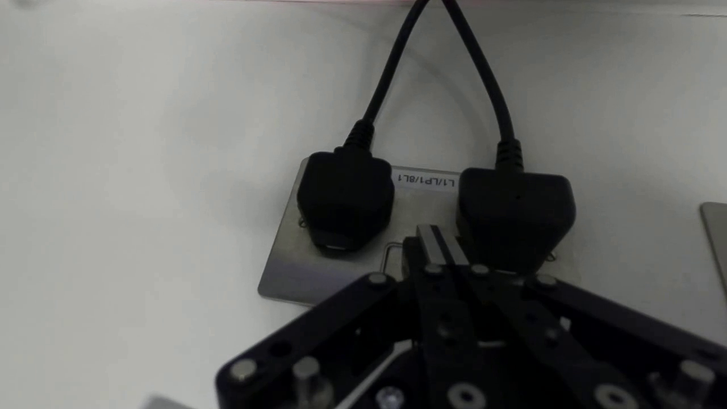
[request] what is distance of point (104, 226) to the camera
(in cm) Return JSON.
[reply] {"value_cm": 21.7}
[request] If I'm looking through this camera, how far away is point (410, 238), in cm? Return JSON.
[reply] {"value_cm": 15.9}
[request] Does point (289, 209) sit beyond the 10 cm mark from the camera? Return JSON.
[reply] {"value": true}
[request] What's the distance from my viewpoint to point (61, 177), in cm? Return JSON.
[reply] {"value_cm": 23.9}
[request] Estimate the camera's range to point (207, 127). (in cm) Return JSON.
[reply] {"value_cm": 25.3}
[request] closest to cam between point (302, 368) and point (450, 95)? Return JSON.
[reply] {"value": "point (302, 368)"}
